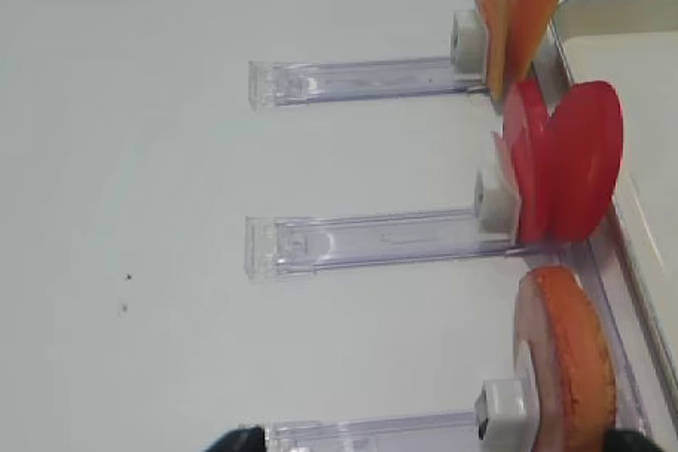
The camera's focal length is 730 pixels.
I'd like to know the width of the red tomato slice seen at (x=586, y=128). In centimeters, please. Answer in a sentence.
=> Side to side, the width of the red tomato slice seen at (x=586, y=128) is about 3.5 cm.
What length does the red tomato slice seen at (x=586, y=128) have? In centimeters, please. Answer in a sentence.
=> In real life, the red tomato slice seen at (x=586, y=128) is about 7.7 cm long.
